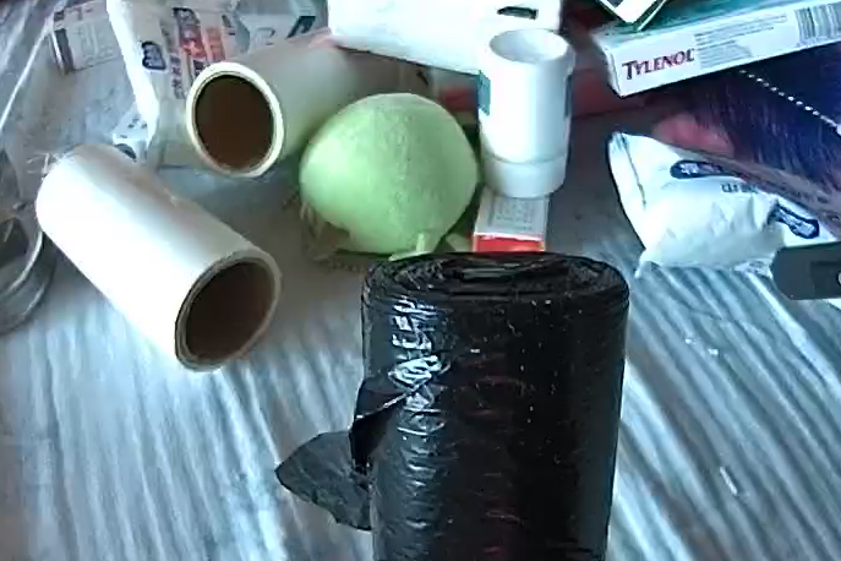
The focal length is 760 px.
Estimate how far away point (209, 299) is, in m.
0.25
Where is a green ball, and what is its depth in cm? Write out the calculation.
Pixel: (392, 172)
Edge pixels: (336, 228), (450, 114)
Size in the image = sqrt((450 - 336)^2 + (228 - 114)^2) = 161 px
True size ≈ 5.9 cm
Depth = focal length * true size / size in the image = 760 * 5.9 / 161 = 27.9 cm
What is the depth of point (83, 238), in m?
0.24
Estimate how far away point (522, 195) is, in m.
0.28
